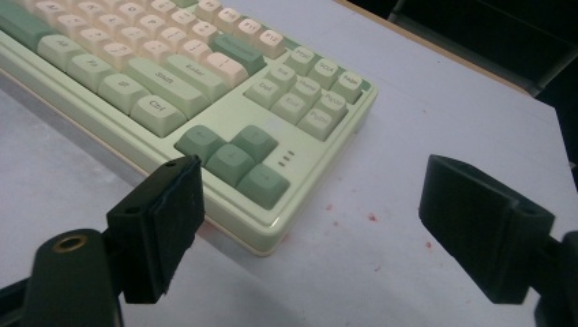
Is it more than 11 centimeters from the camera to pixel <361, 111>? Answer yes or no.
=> yes
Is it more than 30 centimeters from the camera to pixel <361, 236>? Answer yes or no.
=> no
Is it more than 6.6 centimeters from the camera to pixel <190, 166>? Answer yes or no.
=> yes
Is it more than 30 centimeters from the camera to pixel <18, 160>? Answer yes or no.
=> no
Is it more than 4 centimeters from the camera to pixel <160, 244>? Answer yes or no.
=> yes
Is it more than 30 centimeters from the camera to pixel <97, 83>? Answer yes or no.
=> no
